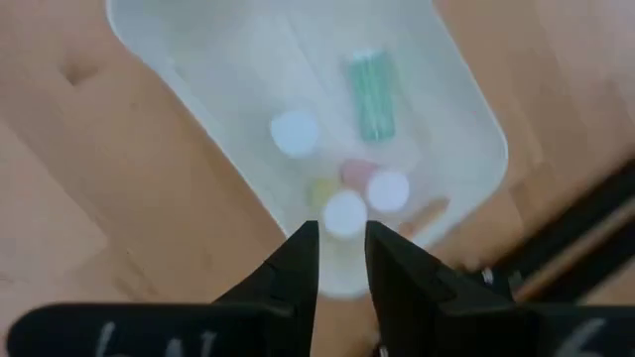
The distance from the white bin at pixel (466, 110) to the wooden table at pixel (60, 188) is 30.5 centimeters.
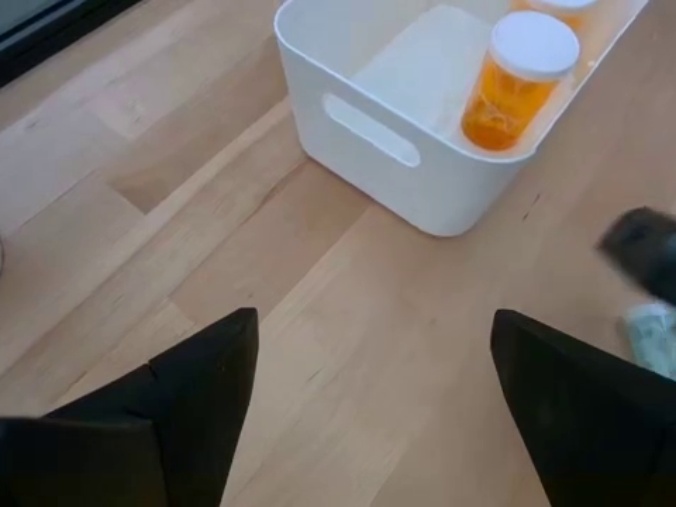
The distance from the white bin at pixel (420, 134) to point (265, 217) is 10.6 centimeters.
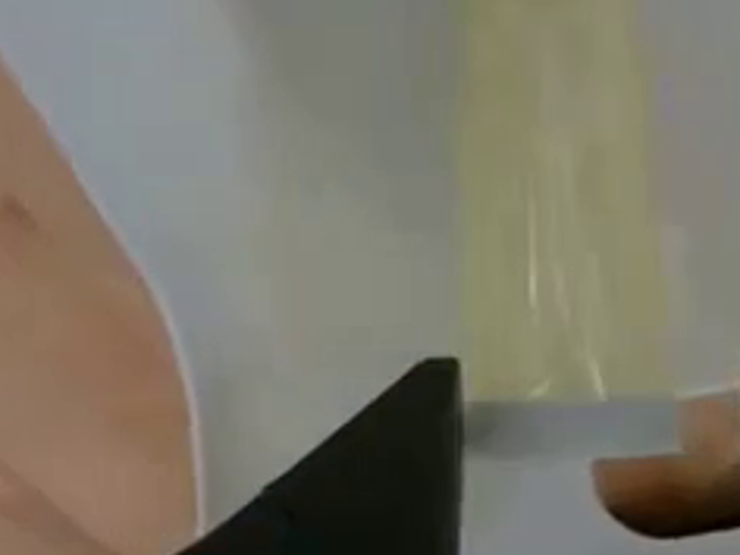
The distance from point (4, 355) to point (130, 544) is 7.4 centimeters.
